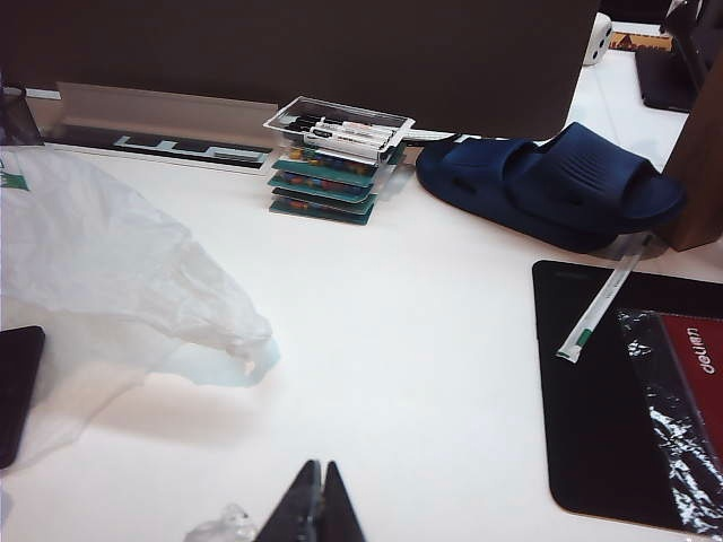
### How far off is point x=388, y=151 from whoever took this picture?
It's 64.0 cm away.

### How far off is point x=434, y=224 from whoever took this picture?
It's 64.4 cm away.

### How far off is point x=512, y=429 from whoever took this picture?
It's 43.0 cm away.

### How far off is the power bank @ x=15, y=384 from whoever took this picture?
It's 44.6 cm away.

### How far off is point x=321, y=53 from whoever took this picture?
It's 73.5 cm away.

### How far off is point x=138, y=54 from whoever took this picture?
It's 79.0 cm away.

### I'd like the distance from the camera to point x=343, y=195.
The depth is 63.9 cm.

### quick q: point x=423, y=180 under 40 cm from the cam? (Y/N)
N

